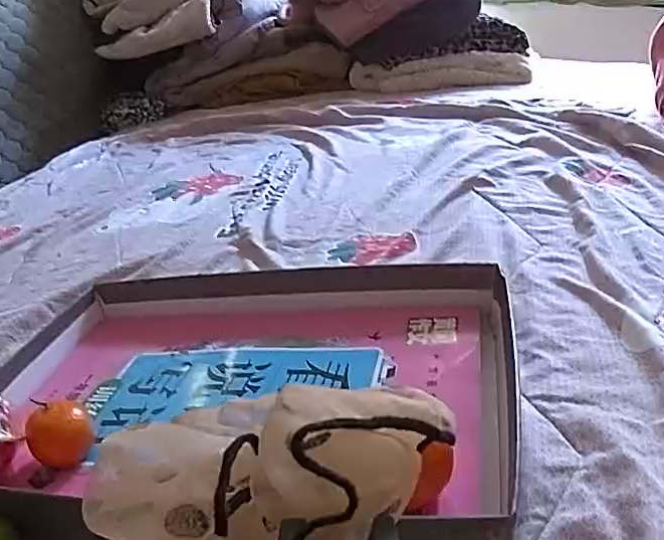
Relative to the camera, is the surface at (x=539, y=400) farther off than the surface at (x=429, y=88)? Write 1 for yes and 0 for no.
0
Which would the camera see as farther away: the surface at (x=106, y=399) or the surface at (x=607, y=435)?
The surface at (x=106, y=399) is more distant.
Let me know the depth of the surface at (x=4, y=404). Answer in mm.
That's 287 mm.
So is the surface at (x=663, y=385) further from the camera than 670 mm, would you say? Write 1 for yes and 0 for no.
0
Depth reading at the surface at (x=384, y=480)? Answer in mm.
I'd say 105 mm.
